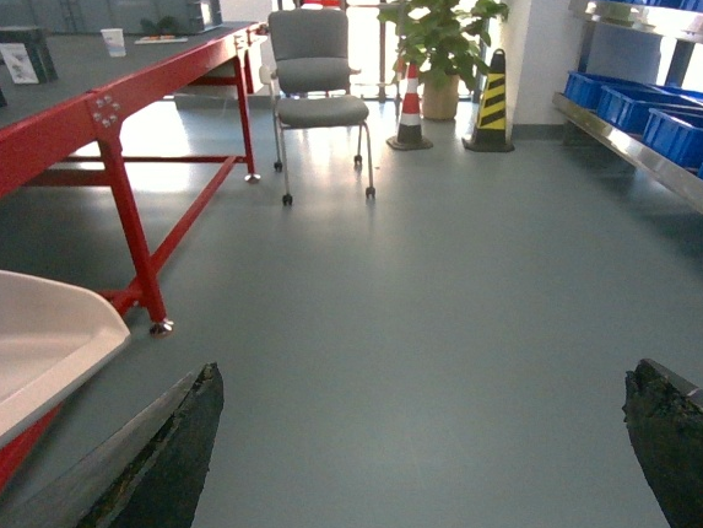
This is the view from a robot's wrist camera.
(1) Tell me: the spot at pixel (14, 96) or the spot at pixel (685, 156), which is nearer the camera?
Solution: The spot at pixel (14, 96)
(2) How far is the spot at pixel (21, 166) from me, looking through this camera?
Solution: Roughly 1.01 meters
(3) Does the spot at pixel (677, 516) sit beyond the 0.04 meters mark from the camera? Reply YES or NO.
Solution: YES
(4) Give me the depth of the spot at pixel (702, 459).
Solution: Roughly 0.07 meters
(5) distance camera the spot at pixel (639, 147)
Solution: Roughly 2.26 meters
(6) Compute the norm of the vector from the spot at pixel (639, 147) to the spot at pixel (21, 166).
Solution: Roughly 2.40 meters
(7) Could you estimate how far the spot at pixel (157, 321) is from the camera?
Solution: Roughly 1.66 meters
